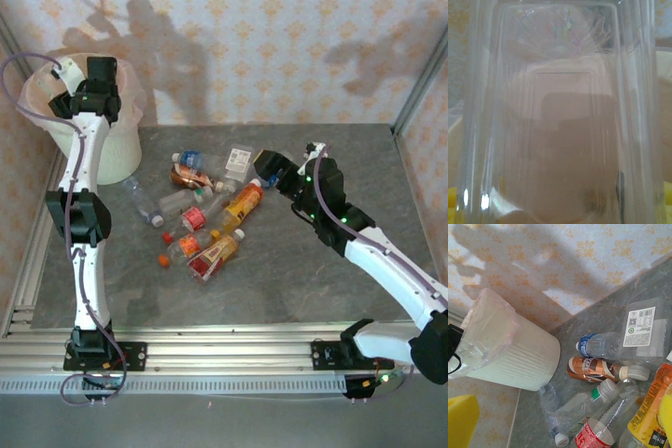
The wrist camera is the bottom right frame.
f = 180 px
Left or right: which way must the jaws travel to line up with the red-labelled bottle at column 596, row 436?
right

Please estimate the fingertips' distance from the brown-labelled bottle at column 596, row 369. Give it in meters. Roughly is fine. Number only.
0.33

Should the arm shift up or down, in the image from its camera, to be aimed at the red-labelled bottle at column 596, row 436?
down

Along the tool's pointing axis, how far past the tip is the barcode bottle at column 646, row 329? Give it in meters. Roughly is fine. Number only.
0.25

Is the barcode bottle at column 646, row 329 left or right of the gripper, and by how much? Give it in meters. Roughly is fine. Number only. Positive means right.
0.15

How far are the tips of the gripper jaws from the blue-labelled bottle at column 595, row 345? Give it in meters. Roughly is fine. Number only.
0.34

how far is the red-labelled bottle at column 596, row 436 in front of gripper along the direction its pointing
Give it in meters. Roughly is fine. Number only.
0.15

